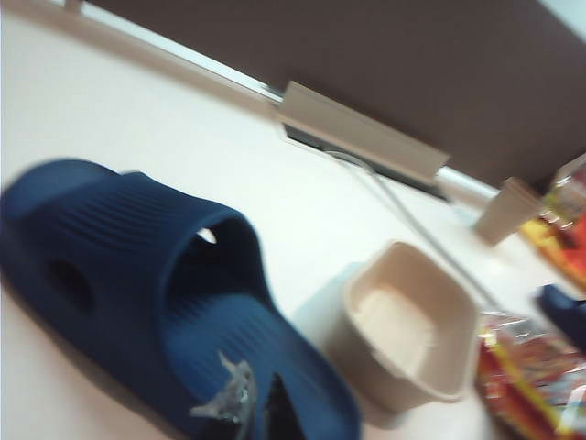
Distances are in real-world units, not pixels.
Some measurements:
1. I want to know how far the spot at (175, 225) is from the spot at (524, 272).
Approximately 66 cm.
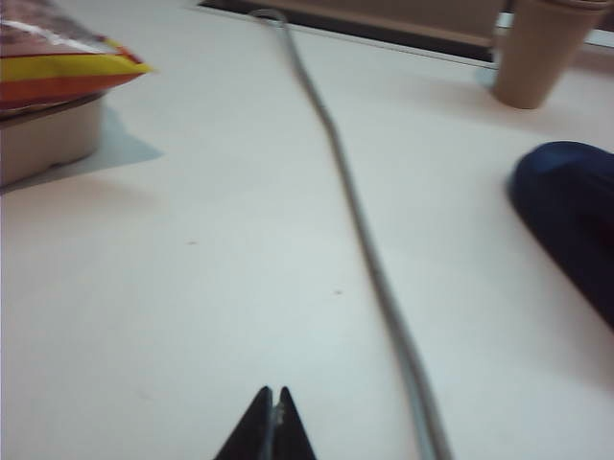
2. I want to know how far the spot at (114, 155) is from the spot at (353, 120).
Approximately 19 cm.
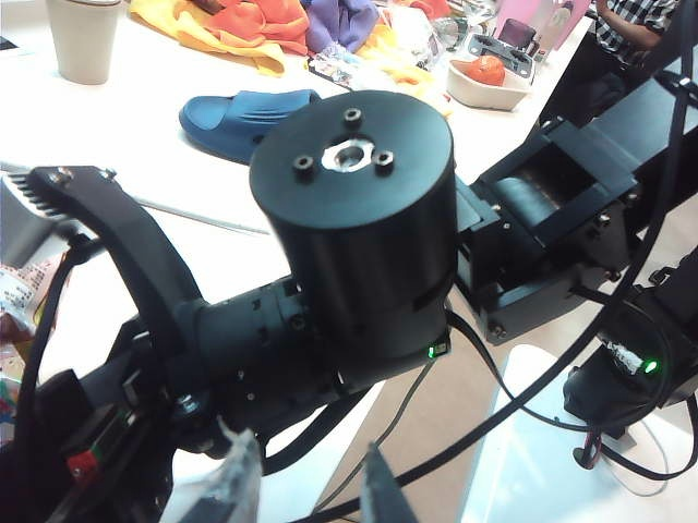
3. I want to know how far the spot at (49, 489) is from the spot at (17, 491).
Approximately 1 cm.
